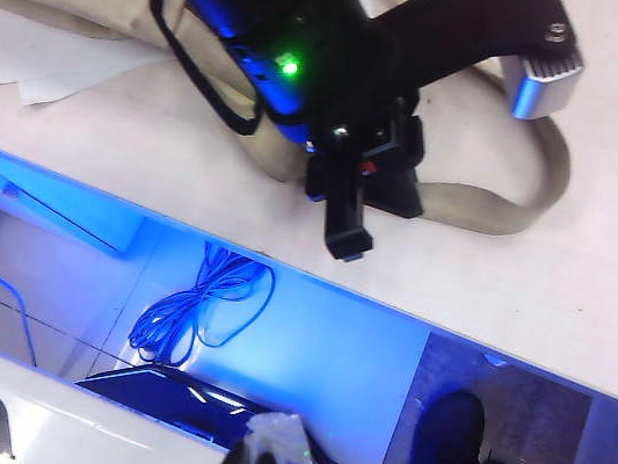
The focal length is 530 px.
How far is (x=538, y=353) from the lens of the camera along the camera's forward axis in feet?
0.944

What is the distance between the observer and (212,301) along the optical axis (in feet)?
3.643

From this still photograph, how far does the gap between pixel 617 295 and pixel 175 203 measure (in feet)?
0.872

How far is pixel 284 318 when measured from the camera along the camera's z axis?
1.083 m

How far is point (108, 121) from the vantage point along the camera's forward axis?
0.368 meters

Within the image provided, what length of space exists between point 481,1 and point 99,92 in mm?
273

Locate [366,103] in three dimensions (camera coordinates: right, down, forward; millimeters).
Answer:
(24, -53, 220)

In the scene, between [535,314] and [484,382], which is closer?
[535,314]

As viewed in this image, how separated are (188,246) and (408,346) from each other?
1.688ft

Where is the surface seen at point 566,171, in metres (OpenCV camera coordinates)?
(0.151, -0.036, 0.314)

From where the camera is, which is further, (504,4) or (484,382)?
(484,382)

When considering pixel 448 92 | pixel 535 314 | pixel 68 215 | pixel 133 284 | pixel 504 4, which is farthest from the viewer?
pixel 133 284

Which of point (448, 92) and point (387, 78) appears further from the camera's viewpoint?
point (448, 92)

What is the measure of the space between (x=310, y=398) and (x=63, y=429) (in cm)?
76.3

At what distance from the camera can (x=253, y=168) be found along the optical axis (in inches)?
13.52

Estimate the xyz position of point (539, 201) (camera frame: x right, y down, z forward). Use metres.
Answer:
(0.136, -0.018, 0.315)

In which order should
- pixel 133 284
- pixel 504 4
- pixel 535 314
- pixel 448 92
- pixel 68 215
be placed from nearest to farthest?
pixel 504 4 < pixel 535 314 < pixel 448 92 < pixel 68 215 < pixel 133 284

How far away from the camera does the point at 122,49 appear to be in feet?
1.267

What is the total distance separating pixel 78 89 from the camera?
1.246 ft

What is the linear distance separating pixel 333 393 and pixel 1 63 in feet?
2.661

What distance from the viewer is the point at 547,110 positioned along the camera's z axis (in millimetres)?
226

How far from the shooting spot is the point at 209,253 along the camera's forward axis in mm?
1139

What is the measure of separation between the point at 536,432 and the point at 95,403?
2.912 feet
